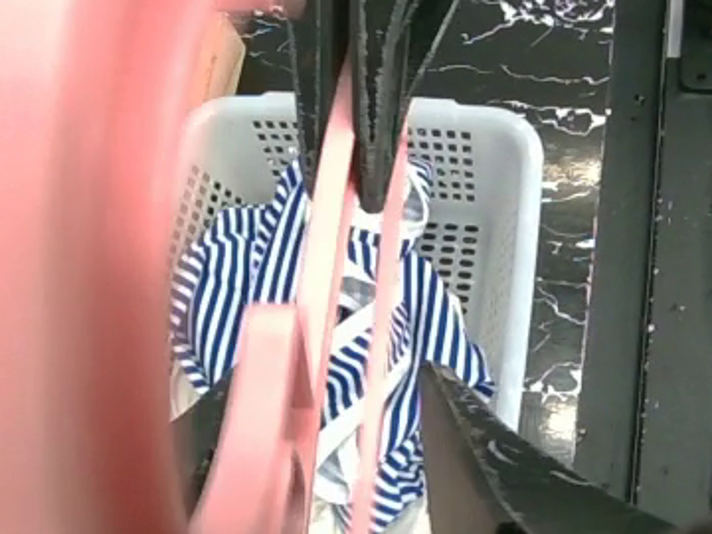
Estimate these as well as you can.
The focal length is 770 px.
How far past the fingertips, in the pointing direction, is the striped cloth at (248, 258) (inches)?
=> 10.4
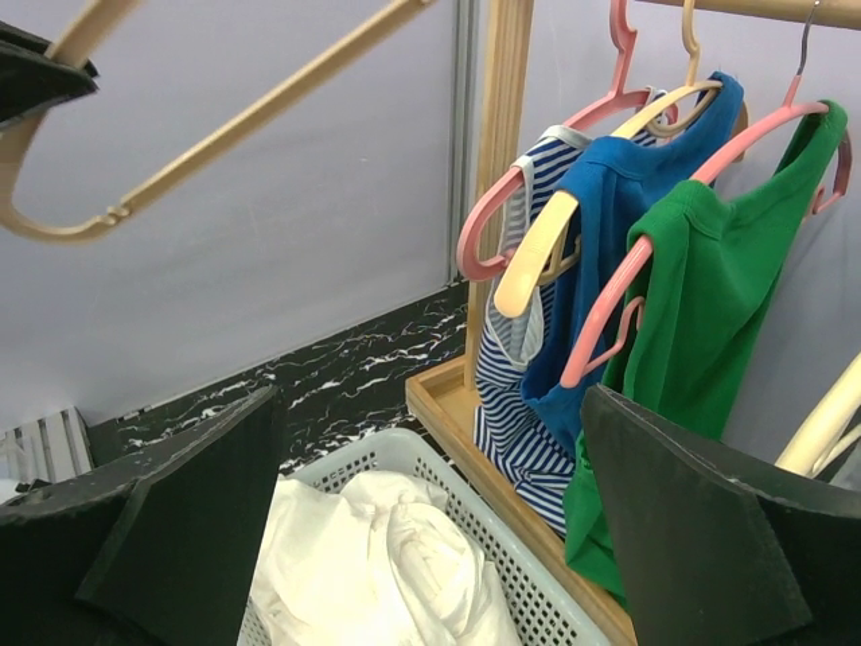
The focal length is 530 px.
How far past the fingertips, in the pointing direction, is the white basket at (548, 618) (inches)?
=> 1.0
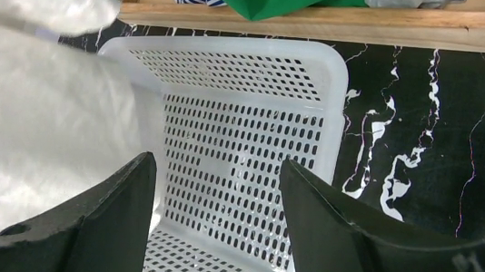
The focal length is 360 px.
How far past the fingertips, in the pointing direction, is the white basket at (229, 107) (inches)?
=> 9.2
